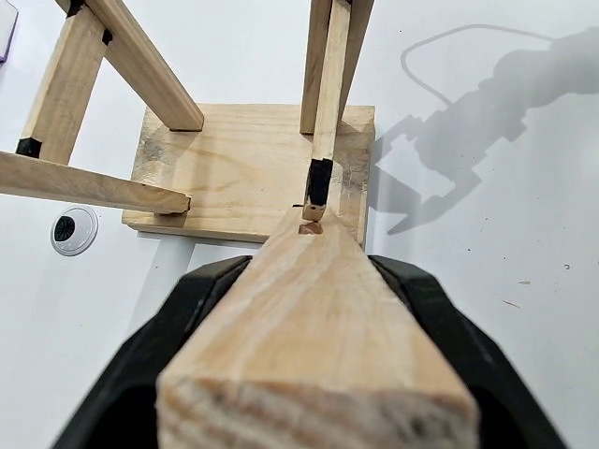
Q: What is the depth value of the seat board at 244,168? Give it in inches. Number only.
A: 10.1
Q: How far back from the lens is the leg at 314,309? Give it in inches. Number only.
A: 2.5
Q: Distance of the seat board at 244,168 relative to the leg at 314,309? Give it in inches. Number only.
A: 8.6
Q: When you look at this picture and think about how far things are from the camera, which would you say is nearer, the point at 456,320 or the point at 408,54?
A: point at 456,320
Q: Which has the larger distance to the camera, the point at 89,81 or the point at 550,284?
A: point at 550,284
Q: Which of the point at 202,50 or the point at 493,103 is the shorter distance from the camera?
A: point at 493,103
